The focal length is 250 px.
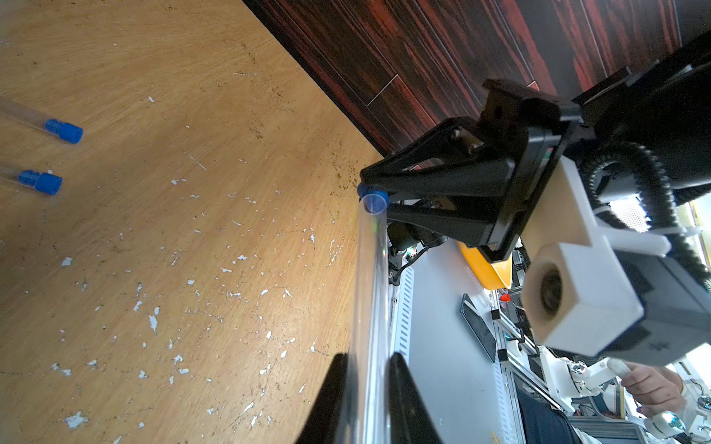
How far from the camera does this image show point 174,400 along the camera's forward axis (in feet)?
0.74

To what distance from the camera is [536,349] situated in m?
0.83

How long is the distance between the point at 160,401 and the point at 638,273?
1.109 ft

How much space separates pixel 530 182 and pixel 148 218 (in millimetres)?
347

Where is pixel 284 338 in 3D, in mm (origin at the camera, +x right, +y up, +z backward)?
(-102, -137, -319)

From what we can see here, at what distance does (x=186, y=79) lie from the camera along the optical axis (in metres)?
0.37

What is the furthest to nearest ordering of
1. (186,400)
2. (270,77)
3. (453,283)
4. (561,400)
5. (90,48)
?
(561,400), (453,283), (270,77), (90,48), (186,400)

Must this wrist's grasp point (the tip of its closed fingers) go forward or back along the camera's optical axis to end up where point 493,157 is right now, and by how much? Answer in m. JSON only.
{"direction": "forward", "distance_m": 0.043}

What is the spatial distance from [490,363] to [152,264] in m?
0.75

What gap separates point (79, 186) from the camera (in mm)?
237

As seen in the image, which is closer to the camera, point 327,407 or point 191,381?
point 327,407

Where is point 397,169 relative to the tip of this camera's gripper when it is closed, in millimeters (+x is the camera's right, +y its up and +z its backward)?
(21, 83, -64)

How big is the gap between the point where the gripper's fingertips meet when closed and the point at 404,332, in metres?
0.41

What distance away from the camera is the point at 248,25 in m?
0.53

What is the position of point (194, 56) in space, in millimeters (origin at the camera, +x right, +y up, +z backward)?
(-268, 250, -394)

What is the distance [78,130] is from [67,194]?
6.3cm

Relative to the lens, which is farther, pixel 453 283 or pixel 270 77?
pixel 453 283

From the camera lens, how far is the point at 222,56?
17.14 inches

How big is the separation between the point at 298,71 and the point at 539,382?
3.423 feet

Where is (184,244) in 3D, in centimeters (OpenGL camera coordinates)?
(-20.2, -2.1, -28.0)

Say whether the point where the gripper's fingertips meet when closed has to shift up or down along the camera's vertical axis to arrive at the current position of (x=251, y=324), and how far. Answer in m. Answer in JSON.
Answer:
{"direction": "down", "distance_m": 0.061}

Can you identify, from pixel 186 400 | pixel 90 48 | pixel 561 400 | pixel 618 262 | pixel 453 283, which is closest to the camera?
pixel 618 262

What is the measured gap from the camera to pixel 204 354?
0.26 metres

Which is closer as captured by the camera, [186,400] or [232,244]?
[186,400]

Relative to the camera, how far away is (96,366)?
0.20 metres

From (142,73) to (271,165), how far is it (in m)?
0.19

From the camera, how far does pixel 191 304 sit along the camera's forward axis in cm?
26.3
